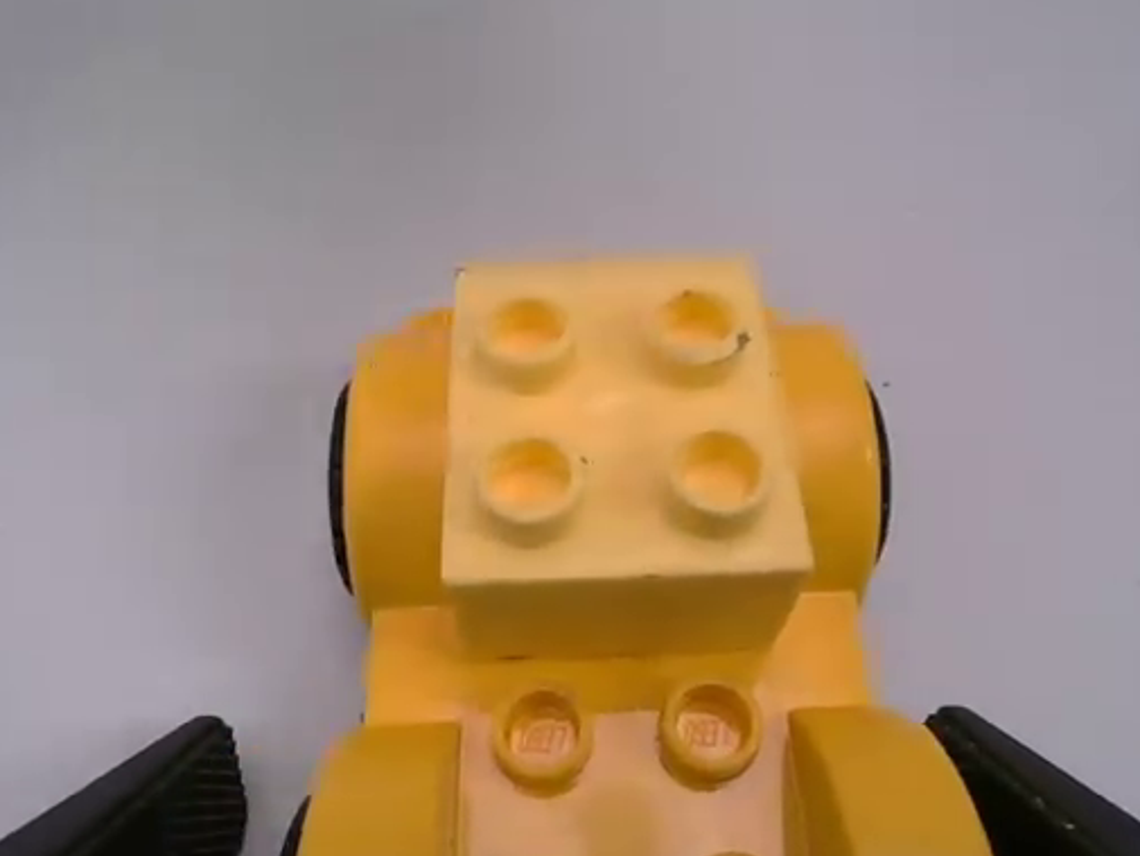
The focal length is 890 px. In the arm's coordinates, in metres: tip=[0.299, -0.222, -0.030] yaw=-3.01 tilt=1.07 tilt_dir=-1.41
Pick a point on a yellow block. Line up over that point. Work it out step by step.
Yellow block: pixel (624, 491)
Spot straight below the gripper: (579, 762)
Gap right in the image ≈ 0.006 m
Gap up in the image ≈ 0.015 m
Image right, in the arm's axes = (cos(yaw), sin(yaw)) = (cos(-3.01), sin(-3.01)) = (-0.991, -0.131)
Image up, in the arm's axes = (-sin(yaw), cos(yaw)) = (0.131, -0.991)
Move = gap right × image right + gap up × image up = 0.006 × (-0.991, -0.131) + 0.015 × (0.131, -0.991) = (-0.004, -0.016) m
Target = tip + move = (0.299, -0.222) + (-0.004, -0.016) = (0.295, -0.238) m
Distance to move = √((-0.004)² + (-0.016)²) = 0.016 m
Already lined up (within 0.02 m)? 0.016 < 0.02, so yes
